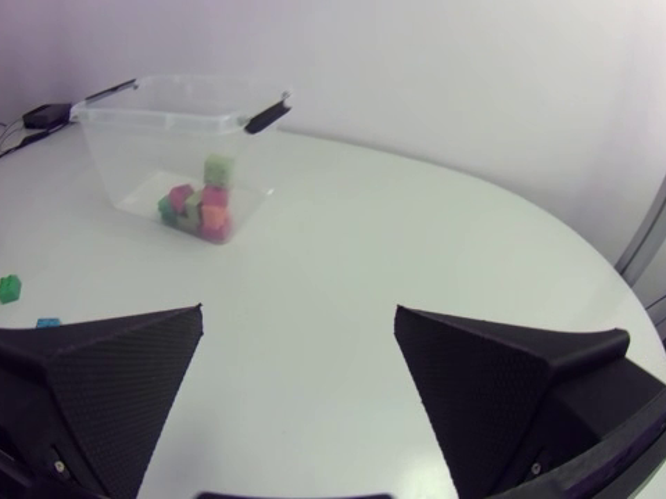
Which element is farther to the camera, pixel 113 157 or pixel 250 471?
pixel 113 157

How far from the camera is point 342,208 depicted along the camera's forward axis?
0.49 metres

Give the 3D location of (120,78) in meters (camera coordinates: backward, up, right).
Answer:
(-0.683, 0.513, -0.629)

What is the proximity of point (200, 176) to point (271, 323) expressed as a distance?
0.18m

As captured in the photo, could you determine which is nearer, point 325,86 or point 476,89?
point 476,89

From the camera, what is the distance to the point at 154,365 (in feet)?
0.22

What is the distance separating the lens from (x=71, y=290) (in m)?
0.29

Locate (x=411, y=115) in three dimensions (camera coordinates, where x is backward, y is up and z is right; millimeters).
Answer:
(-633, 289, 177)

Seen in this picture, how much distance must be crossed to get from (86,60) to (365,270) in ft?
3.52

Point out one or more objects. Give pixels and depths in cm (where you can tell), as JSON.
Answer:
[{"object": "blue brick", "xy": [47, 322]}, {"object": "container", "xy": [171, 139], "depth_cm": 28.7}, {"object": "green brick", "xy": [7, 289]}]

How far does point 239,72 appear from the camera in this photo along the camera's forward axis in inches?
25.17

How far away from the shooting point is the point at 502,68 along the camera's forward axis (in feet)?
1.67

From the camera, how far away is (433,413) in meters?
0.08

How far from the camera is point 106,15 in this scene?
544 mm

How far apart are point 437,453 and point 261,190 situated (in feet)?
1.46

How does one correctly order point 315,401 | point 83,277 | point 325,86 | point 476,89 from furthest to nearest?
point 325,86
point 476,89
point 83,277
point 315,401

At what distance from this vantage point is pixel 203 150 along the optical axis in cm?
29.1

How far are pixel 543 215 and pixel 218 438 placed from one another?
2.349 ft
